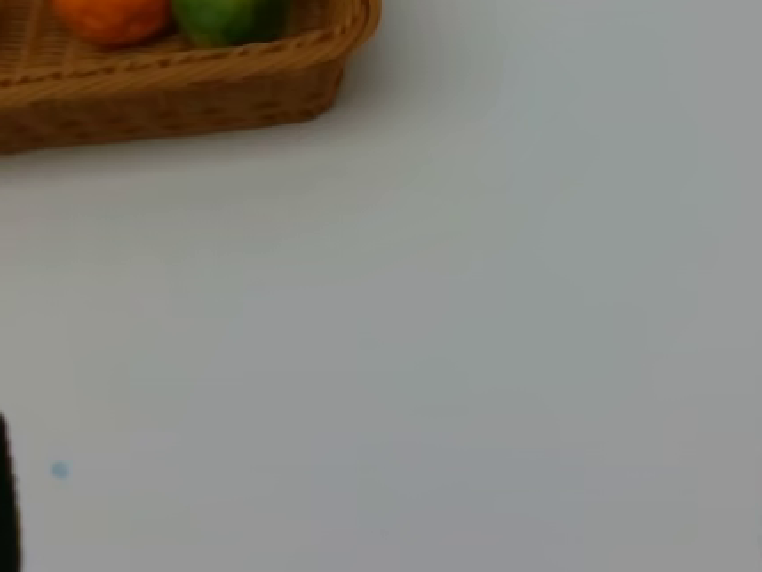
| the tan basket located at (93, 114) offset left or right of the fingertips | 13.4 cm left |
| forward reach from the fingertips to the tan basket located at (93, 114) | 40.9 cm |
